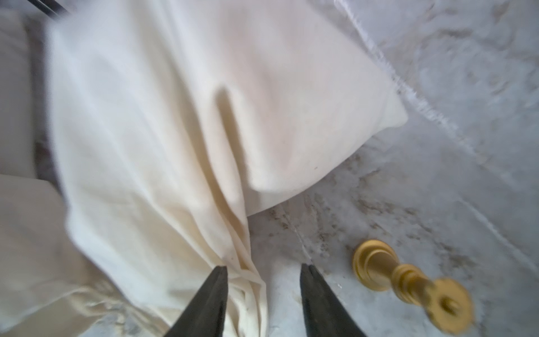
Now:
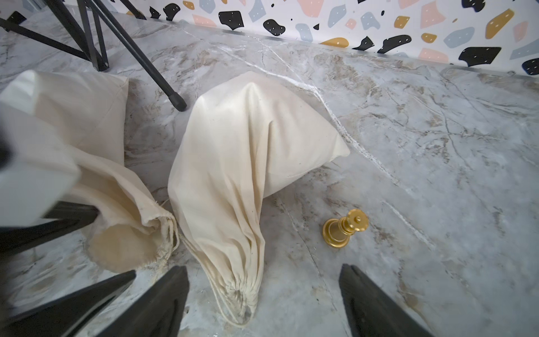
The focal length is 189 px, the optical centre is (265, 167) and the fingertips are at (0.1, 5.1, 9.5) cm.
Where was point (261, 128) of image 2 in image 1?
[198, 108]
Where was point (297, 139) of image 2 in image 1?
[308, 119]
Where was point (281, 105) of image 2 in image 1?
[262, 29]
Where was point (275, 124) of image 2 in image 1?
[235, 94]
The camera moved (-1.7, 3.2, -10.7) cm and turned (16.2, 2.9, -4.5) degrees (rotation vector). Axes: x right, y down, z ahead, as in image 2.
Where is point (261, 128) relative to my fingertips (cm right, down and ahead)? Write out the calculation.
Same point in image 1: (198, 108)
Lens distortion: small
Corrected for the turn = (198, 108) rotated by (-16.2, -2.9, 4.5) degrees = (193, 157)
Disparity in x = 193 - 261 = -68 px
Pixels from centre = 193 - 265 = -72 px
Depth = (focal length * move right - pixels from centre * move ahead) / disparity = (189 * (-1.7) - (-72) * (-10.7)) / (-68) = (-321.3 - 770.4) / (-68) = -1091.7 / (-68) = 16.1 cm
Right of the camera ~ -0.4 cm
Down from the camera ~ -3.1 cm
From the fingertips = (right, down, depth) - fingertips = (-0.4, -3.1, 16.1) - (0.1, 5.1, 9.5) = (-0.5, -8.2, 6.6) cm
Would closing now pinch that exact spot? no
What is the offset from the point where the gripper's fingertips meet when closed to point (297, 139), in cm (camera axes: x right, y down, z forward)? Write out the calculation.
Same point in image 1: (308, 119)
Lens distortion: small
Corrected for the turn = (308, 119) rotated by (-16.2, -2.9, 4.5) degrees = (298, 177)
Disparity in y = 177 - 139 = 38 px
Pixels from centre = 177 - 167 = 10 px
Depth = (focal length * move down - pixels from centre * move ahead) / disparity = (189 * 3.2 - 10 * (-10.7)) / 38 = (604.8 - (-107)) / 38 = 711.8 / 38 = 18.7 cm
Right of the camera ~ 3.1 cm
Down from the camera ~ -2.6 cm
From the fingertips = (right, down, depth) - fingertips = (3.1, -2.6, 18.7) - (0.1, 5.1, 9.5) = (3.0, -7.7, 9.2) cm
Would closing now pinch that exact spot? no
